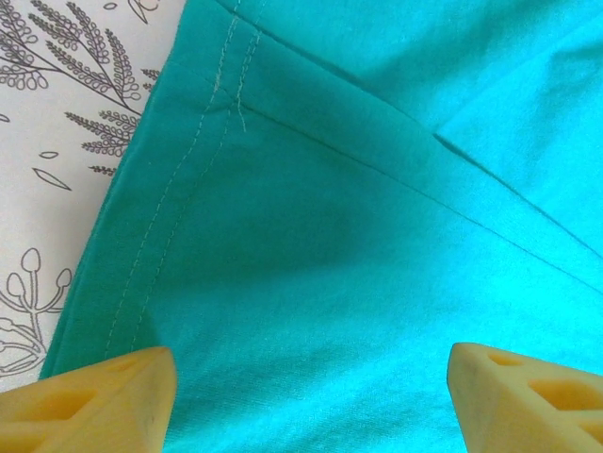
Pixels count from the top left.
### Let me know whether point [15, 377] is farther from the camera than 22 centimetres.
no

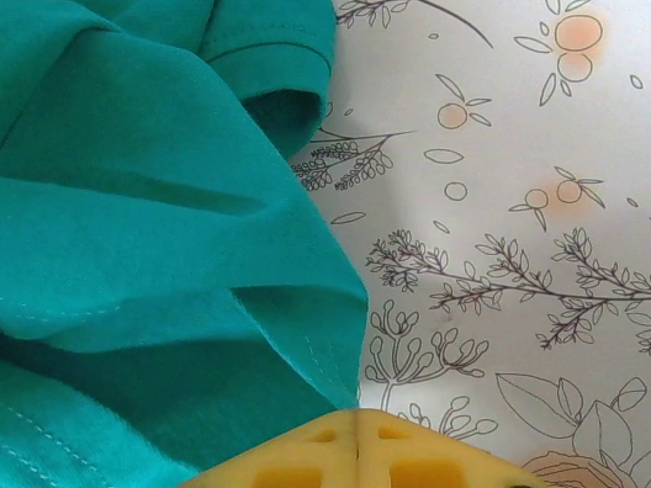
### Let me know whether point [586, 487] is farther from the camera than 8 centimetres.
yes

